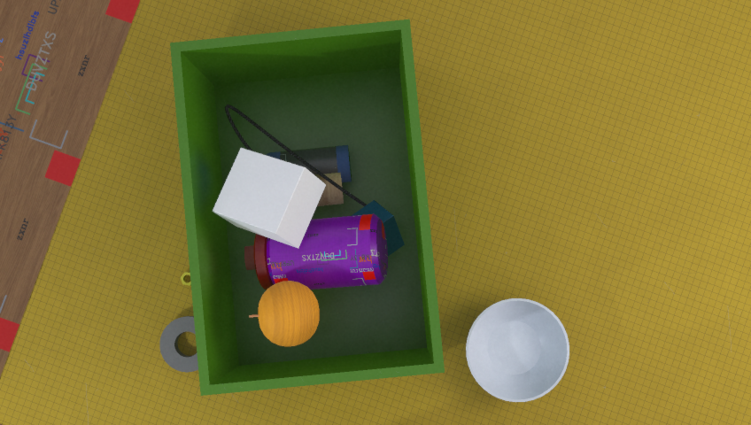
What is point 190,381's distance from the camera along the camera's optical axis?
4.399 ft

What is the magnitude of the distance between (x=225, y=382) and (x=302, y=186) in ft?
0.744

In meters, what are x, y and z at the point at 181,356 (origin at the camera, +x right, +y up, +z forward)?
(-0.242, -0.180, 1.324)

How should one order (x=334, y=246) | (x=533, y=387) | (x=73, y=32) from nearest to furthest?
(x=334, y=246)
(x=533, y=387)
(x=73, y=32)

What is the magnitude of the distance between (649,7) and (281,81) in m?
0.482

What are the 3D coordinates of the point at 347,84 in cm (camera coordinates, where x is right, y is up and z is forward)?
(-3.6, 16.4, 135.4)

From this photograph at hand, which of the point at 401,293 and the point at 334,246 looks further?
the point at 401,293

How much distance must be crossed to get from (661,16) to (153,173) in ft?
2.236

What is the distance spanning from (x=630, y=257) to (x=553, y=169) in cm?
14.8

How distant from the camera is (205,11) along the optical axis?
4.477 feet

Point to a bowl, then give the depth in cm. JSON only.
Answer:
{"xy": [517, 350], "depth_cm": 133.3}

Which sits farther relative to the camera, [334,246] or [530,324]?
[530,324]

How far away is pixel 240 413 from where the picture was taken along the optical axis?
4.389ft

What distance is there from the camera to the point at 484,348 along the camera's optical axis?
52.37 inches

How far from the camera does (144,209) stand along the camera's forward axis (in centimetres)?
135.3

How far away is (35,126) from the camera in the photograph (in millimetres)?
2145

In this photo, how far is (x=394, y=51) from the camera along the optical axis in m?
1.252

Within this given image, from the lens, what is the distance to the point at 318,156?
51.40 inches
